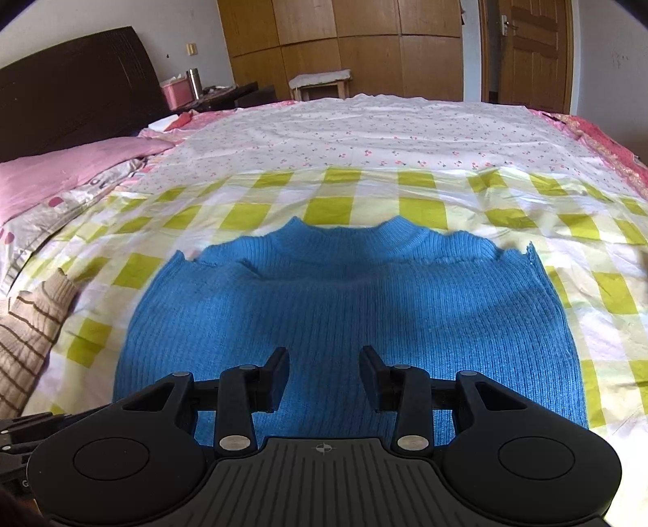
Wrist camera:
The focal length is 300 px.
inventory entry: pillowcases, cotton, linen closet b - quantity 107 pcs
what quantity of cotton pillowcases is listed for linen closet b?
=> 107 pcs
I'd like the distance from the camera to point (245, 89). (Unit: millimetres) Just the number.
=> 1486
From the camera, how far is the yellow-and-white checked bed sheet seen at (332, 207)? (Unit: millimetres) Just the number.
=> 370
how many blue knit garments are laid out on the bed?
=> there's one blue knit garment on the bed.
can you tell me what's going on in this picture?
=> a black gripper is held over a blue knit garment laid out on a bed with patterned sheets, in a bedroom with wooden cabinets and a door in the back.
How far is point (493, 345) from where the picture was taken? (Unit: millimetres) Just the number.
=> 171
If I'm looking through this camera, how far away is the blue ribbed knit sweater seen at (345, 317)? (Unit: millimetres) Just the number.
=> 212
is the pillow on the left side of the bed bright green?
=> no, the pillow on the left is pink.
